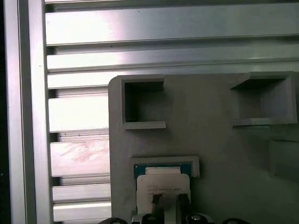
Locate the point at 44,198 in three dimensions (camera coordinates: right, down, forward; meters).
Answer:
(-0.094, 0.078, 0.188)

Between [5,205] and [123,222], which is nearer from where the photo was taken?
[123,222]

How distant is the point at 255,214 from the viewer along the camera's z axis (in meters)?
0.178

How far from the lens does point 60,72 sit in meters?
0.198

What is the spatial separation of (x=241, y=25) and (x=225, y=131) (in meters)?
0.101

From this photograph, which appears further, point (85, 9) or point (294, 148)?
point (85, 9)

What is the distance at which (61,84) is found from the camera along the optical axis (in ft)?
0.646

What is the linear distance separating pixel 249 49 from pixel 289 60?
0.040m

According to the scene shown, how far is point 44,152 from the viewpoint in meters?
0.191

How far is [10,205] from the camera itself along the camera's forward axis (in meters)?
0.188

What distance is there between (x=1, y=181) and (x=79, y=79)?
12.1 cm

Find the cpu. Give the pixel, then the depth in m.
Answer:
(163,181), 0.166 m

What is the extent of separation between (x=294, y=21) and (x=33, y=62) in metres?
0.247

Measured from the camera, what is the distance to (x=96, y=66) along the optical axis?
19.7 centimetres

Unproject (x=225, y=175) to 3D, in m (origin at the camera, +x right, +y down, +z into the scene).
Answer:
(0.067, 0.056, 0.181)

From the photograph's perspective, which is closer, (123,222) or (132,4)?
(123,222)

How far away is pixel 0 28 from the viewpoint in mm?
204

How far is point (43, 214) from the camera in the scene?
18.7 cm
